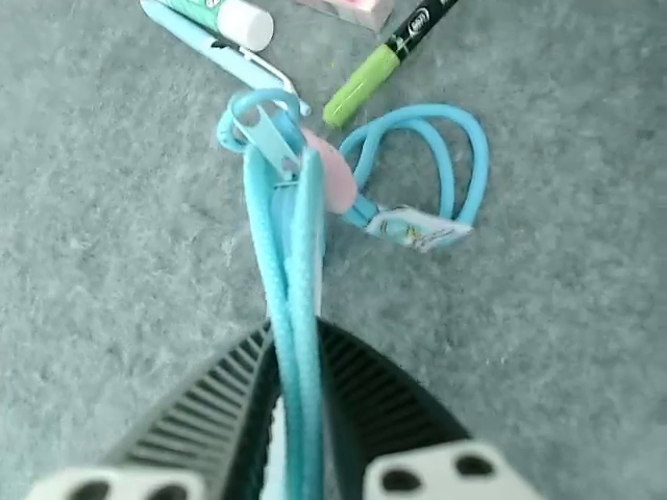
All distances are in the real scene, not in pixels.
Measured point to point, the spot at pixel column 17, row 43 and the spot at pixel column 401, row 84 are 27 cm apart.
Measured point to point, the spot at pixel column 156, row 332 and the spot at pixel column 484, row 220 are 16 cm apart.
Measured point to point, the spot at pixel column 511, row 221 and the spot at pixel column 406, row 257 are 4 cm apart.
The camera is separated from the spot at pixel column 17, row 43 by 31 cm.
Between the spot at pixel column 575, row 230 and the spot at pixel column 156, row 332, the one closer to the camera is the spot at pixel column 575, row 230.
From the lens, the spot at pixel column 401, row 84 is about 20 cm away.
